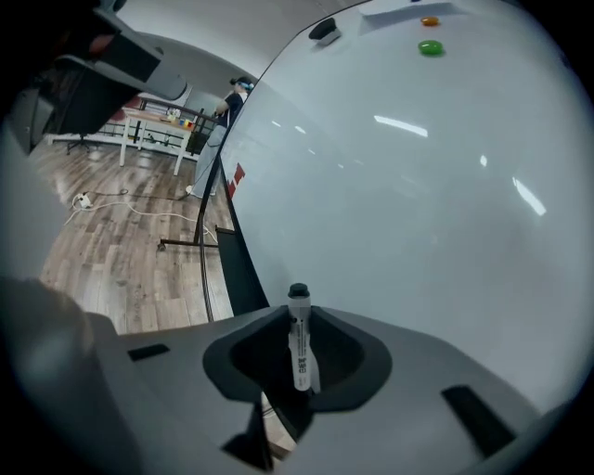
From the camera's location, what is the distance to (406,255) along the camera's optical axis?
0.268ft

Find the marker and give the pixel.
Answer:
(298, 349)

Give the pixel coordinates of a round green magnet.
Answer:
(431, 48)

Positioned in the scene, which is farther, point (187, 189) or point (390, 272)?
point (187, 189)

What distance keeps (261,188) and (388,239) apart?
0.214 m

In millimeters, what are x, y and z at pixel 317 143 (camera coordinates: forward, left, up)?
(152, -23, 115)

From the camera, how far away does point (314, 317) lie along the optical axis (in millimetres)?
93

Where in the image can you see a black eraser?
(323,28)

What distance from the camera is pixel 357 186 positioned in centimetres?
11.2

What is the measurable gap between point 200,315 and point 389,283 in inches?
63.41

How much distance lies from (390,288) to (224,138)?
0.975m

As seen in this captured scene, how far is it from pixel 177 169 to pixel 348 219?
11.360ft

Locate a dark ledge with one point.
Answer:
(238,270)

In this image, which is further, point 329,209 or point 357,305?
point 329,209

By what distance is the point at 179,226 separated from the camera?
143.3cm

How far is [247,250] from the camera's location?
0.245 m

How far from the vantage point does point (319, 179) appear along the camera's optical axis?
0.144 meters

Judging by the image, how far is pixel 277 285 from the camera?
177mm

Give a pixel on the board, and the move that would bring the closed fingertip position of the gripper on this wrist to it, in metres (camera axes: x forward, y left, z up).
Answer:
(419,185), offset (-0.029, -0.091, 0.090)

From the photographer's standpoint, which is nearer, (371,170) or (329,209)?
(371,170)

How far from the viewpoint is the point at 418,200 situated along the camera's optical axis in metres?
0.078

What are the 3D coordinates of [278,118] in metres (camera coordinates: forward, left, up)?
(0.235, 0.042, 0.243)
